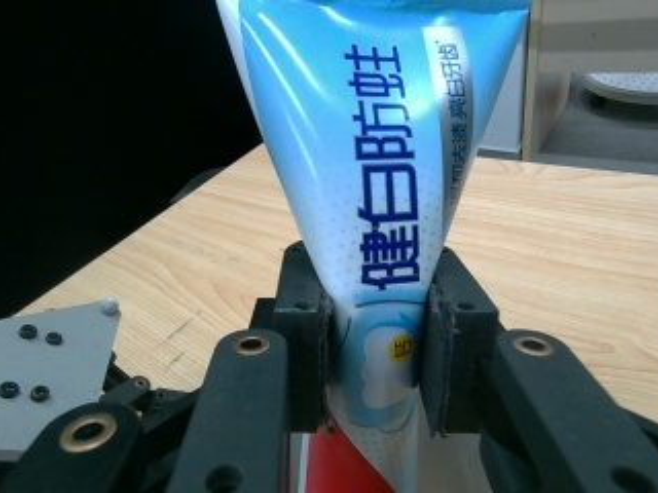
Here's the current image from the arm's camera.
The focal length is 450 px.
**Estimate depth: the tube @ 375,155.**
~0.075 meters

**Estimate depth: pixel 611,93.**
~1.602 meters

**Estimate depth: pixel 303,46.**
~0.074 meters

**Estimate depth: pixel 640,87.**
~1.532 meters

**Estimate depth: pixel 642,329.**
~0.235 meters

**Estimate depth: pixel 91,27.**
~1.167 meters

